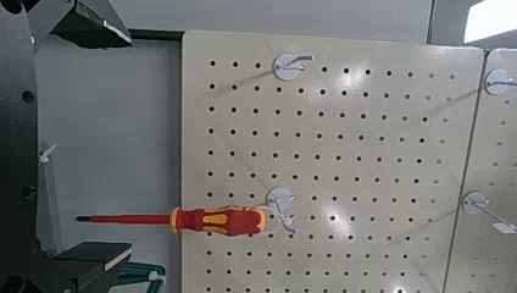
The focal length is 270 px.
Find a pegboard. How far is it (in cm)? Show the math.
Location: (349, 134)
Opposite edges: (183, 161), (462, 166)
Size in pixels = √((462 − 183)² + (166 − 161)²) = 279 px
Real size ≈ 39.2 cm
Distance from the camera = focal length × real size / size in pixels = 270 × 39.2 / 279 = 37.9 cm
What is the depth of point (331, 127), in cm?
35.6
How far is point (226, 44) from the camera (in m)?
0.34
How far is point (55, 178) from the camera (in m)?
0.38
